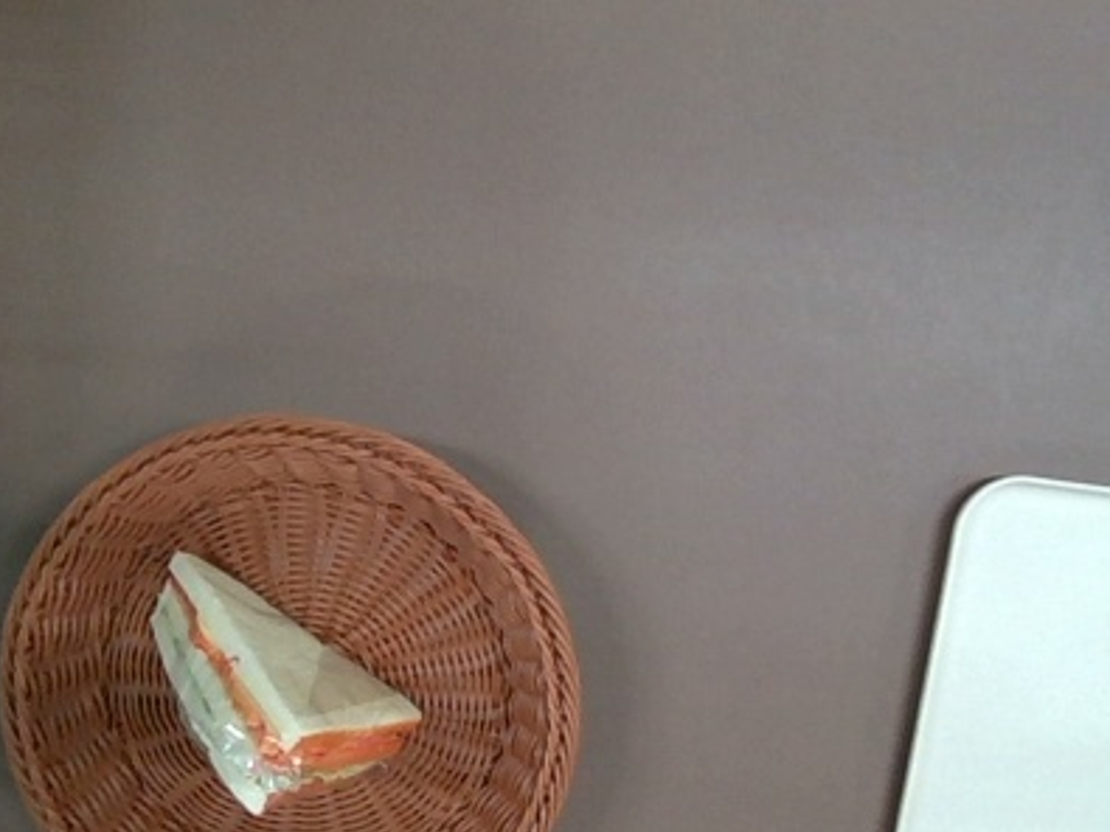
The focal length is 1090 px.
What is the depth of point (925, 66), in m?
0.553
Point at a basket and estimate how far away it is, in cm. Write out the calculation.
Location: (490, 709)
Endpoints: (1, 672), (578, 722)
Size in the image = √((578 − 1)² + (722 − 672)²) = 579 px
Physical size ≈ 29.0 cm
Depth = focal length × physical size ÷ size in the image = 1090 × 29.0 ÷ 579 = 54.6 cm
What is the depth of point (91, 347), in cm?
57.3
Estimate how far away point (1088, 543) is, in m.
0.592
